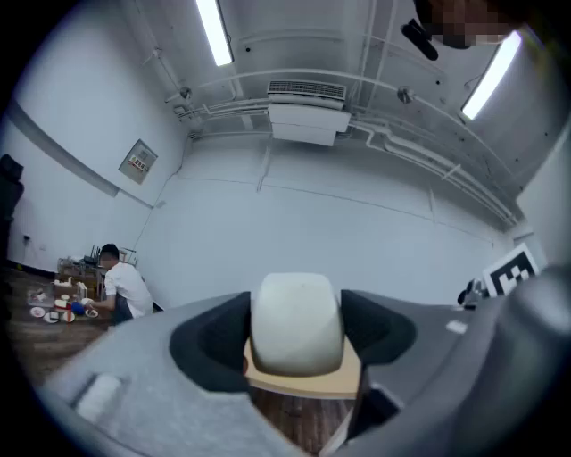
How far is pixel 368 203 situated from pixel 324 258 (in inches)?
34.81

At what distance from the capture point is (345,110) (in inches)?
45.65

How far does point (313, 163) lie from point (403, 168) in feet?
4.91

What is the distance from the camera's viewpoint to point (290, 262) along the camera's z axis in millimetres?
1354

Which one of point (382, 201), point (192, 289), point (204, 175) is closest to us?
point (192, 289)

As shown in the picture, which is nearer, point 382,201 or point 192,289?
point 192,289

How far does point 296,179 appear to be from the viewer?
162.9 centimetres

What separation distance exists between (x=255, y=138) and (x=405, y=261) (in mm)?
2700

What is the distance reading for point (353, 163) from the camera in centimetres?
167.7

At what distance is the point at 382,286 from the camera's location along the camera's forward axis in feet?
4.03

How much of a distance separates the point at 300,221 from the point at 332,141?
1.09 metres

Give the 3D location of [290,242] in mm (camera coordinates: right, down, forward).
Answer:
(22, 155, 1413)

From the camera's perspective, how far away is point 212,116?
4.896 feet

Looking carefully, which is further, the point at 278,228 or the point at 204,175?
the point at 204,175

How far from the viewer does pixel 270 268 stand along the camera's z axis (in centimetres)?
134.5

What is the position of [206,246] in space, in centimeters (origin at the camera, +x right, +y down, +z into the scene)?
(-95.9, 22.4, 142.8)

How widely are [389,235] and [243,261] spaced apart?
1709 millimetres

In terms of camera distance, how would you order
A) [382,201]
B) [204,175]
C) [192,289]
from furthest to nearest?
1. [204,175]
2. [382,201]
3. [192,289]

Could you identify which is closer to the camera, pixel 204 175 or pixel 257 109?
pixel 257 109

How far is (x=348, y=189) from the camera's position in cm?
156.4

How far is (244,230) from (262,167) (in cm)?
84.8

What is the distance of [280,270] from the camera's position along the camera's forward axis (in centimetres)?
133.5

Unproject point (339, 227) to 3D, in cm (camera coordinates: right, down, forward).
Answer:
(56.8, -0.6, 143.9)
